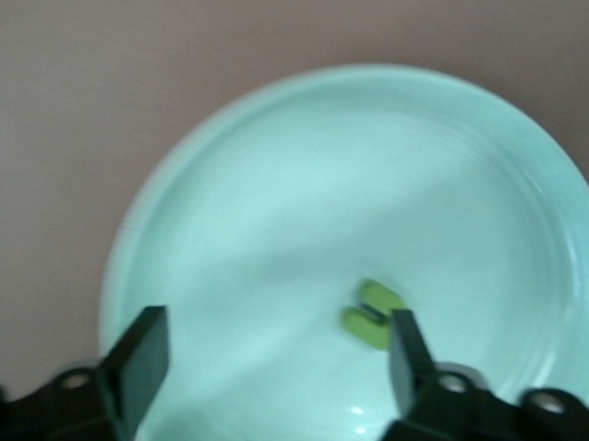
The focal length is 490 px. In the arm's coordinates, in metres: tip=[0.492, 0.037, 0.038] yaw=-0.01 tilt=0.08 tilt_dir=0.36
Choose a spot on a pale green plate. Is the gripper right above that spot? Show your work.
Pale green plate: pixel (400, 176)
Spot straight below the gripper: (280, 287)
Offset right in the picture ≈ 0.050 m
Offset up in the picture ≈ 0.046 m
Picture right, in the arm's axes = (cos(yaw), sin(yaw)) = (cos(-0.01), sin(-0.01)) = (1.000, -0.010)
Picture up, in the arm's axes = (-sin(yaw), cos(yaw)) = (0.010, 1.000)
Move = offset right * picture right + offset up * picture up = 0.050 * (1.000, -0.010) + 0.046 * (0.010, 1.000) = (0.050, 0.045) m
New position = tip + move = (0.492, 0.037) + (0.050, 0.045) = (0.542, 0.082) m
Length of the move = sqrt(0.050^2 + 0.045^2) = 0.067 m
Lined up (within 0.02 m)? 0.067 >= 0.02, so no
